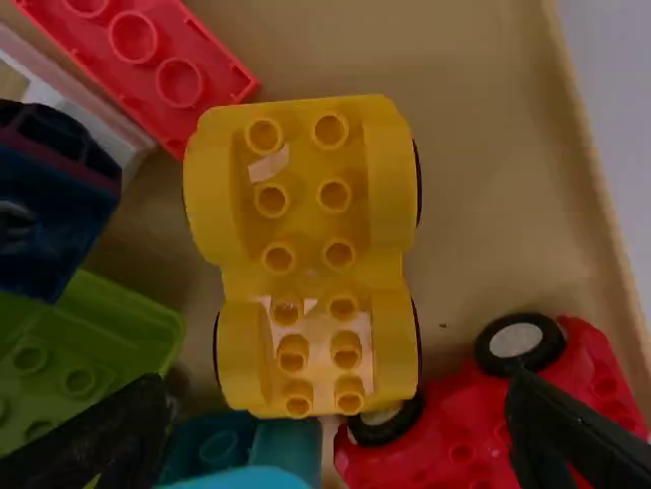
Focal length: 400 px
The blue brick at (290, 444) or the red plate at (131, 51): which is closer to the fingertips of the gripper? Format: JSON
=> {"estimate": "blue brick"}
Which is farther from the gripper's fingertips, the red car at (458, 444) or the wooden tray at (487, 153)? Format: JSON
=> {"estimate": "wooden tray"}
